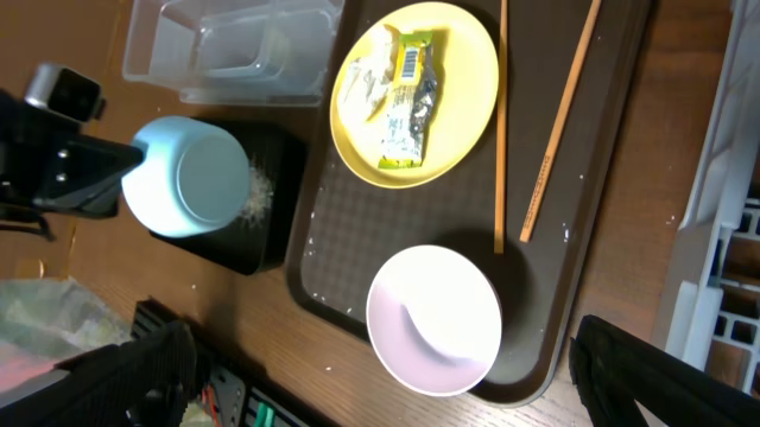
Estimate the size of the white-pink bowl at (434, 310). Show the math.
Real size ≈ 11.9 cm
Opposite edges: (434, 246), (434, 395)
Size in pixels = 395 - 246 = 149 px
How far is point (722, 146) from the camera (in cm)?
20.4
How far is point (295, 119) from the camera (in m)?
0.483
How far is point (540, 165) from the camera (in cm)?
31.7
